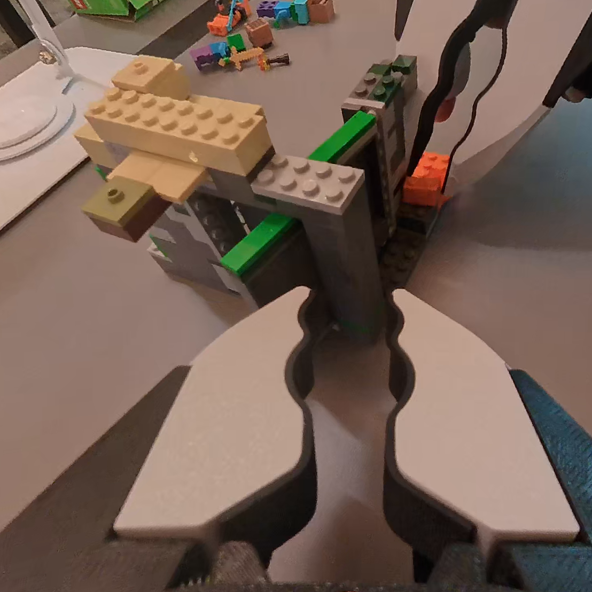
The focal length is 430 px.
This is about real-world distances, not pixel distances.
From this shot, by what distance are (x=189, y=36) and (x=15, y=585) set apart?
459 millimetres

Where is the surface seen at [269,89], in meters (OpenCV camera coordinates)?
(-0.015, -0.152, 0.340)

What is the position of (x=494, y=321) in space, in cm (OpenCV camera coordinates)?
(9.0, 1.2, 18.0)

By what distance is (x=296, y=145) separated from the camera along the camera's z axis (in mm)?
291

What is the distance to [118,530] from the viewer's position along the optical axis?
0.209 ft

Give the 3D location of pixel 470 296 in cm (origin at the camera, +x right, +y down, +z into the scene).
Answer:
(8.3, 0.1, 19.1)

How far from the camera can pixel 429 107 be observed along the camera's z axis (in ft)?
0.631

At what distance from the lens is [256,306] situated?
0.152 meters

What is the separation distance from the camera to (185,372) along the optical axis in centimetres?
9.4

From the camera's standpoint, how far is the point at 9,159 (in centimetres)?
35.6

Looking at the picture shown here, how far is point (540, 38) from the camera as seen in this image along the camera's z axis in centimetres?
15.5

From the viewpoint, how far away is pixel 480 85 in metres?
0.276

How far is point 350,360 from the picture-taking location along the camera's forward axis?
18.8 cm
